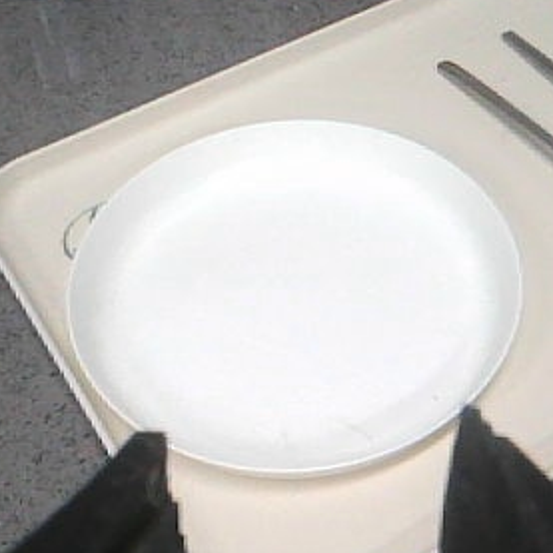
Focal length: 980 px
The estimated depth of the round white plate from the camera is 40.9 cm.
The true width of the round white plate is 18.1 cm.
